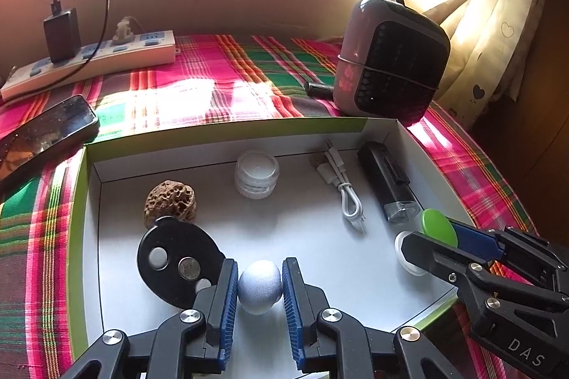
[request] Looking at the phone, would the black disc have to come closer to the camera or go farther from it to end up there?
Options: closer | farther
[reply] farther
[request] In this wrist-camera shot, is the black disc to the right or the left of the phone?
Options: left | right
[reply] right
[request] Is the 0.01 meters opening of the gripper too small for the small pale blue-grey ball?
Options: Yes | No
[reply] Yes
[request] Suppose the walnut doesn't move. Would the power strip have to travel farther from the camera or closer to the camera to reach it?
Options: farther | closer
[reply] closer
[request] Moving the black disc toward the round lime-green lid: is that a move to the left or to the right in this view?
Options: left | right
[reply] right
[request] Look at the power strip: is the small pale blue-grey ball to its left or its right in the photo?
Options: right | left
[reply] right
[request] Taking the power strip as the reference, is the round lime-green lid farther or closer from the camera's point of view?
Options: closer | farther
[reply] closer
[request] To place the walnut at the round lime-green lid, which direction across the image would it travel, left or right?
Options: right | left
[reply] right
